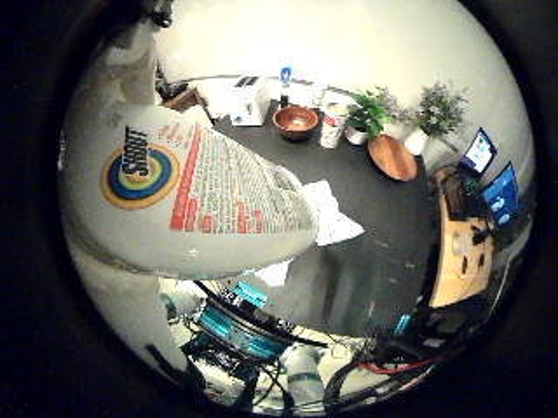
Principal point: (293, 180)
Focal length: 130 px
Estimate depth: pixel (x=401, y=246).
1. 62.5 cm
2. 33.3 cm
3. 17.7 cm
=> 2.
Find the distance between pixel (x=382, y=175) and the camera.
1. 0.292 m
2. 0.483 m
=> 2.
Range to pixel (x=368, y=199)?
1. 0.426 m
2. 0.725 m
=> 1.
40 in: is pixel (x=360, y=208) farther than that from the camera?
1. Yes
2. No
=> 2.
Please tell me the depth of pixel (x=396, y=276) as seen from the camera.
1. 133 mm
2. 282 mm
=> 2.
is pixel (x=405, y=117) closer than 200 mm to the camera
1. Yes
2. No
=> 2.
